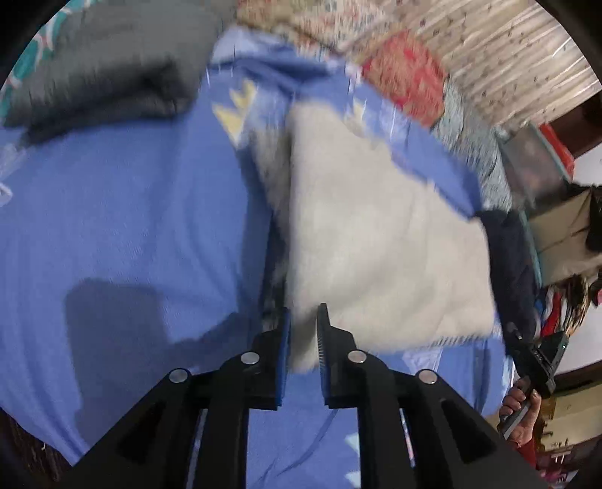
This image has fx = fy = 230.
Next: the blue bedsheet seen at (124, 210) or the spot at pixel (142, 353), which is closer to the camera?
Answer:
The spot at pixel (142, 353).
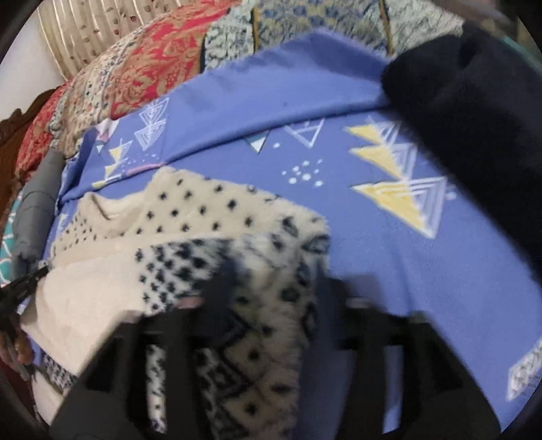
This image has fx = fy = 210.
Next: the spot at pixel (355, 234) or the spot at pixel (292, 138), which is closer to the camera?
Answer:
The spot at pixel (355, 234).
